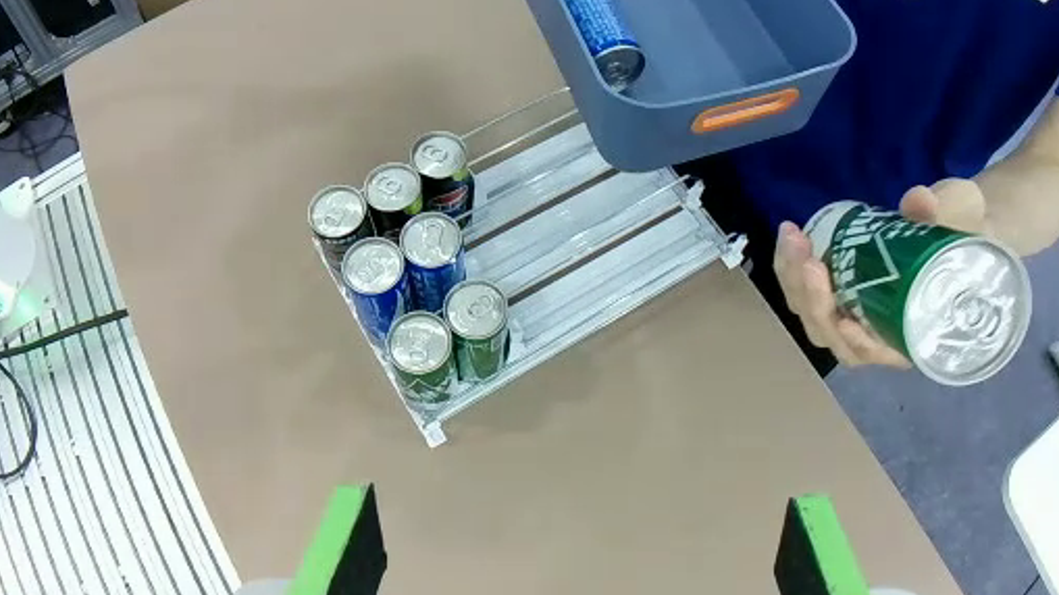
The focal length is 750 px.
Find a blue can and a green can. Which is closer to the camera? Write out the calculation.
Blue can: at (618, 57), depth: about 52.2 cm
Green can: at (475, 302), depth: about 59.3 cm
Compare the depths: 52.2 < 59.3
Answer: blue can
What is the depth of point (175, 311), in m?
0.710
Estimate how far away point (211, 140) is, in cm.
79.2
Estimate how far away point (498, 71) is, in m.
0.861
